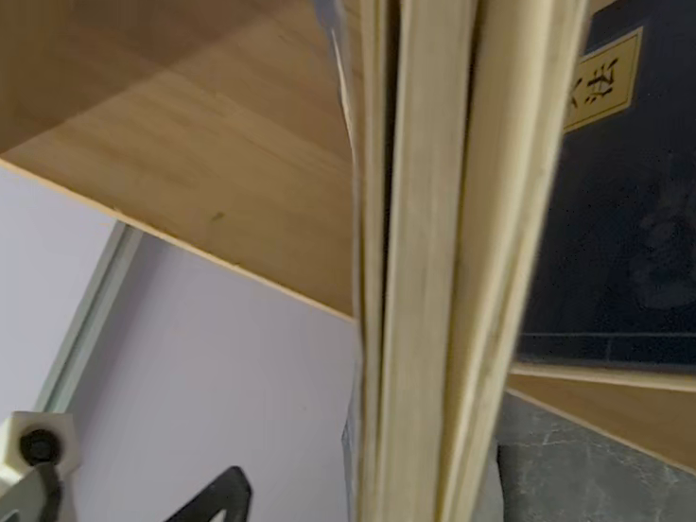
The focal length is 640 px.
Of point (69, 31) and point (617, 468), the more distant from the viewpoint is point (617, 468).
The z-distance from the camera to point (93, 57) is 263 mm.
The z-distance from the camera to point (50, 240) is 675 mm.
The 3D distance between point (31, 263) and point (481, 448) comes to 688 mm.
